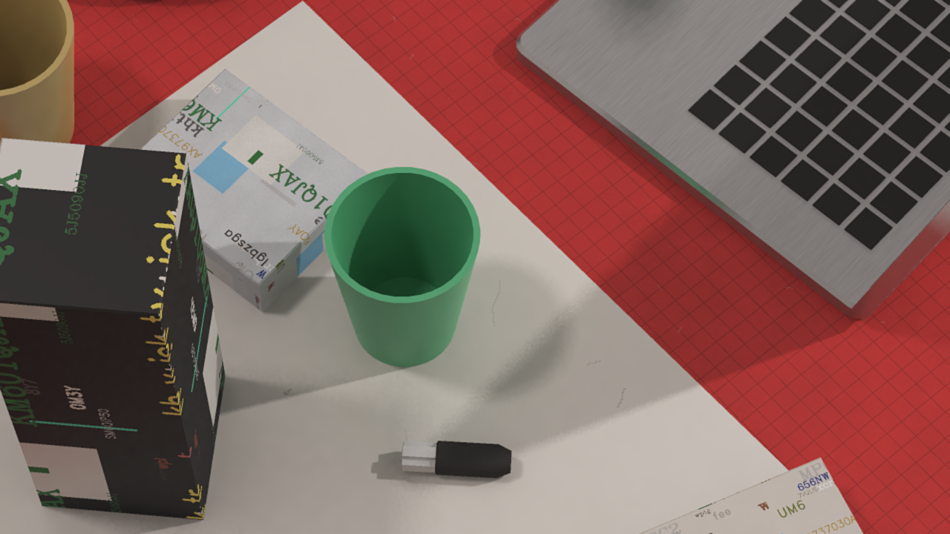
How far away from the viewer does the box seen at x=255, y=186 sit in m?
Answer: I'd say 1.159 metres.
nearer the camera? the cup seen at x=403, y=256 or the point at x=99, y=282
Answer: The point at x=99, y=282 is nearer.
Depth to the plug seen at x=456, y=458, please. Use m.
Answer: 1.111 metres, roughly.
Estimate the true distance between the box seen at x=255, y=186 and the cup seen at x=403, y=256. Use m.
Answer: 0.076 metres
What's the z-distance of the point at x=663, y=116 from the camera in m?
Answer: 1.198 metres.
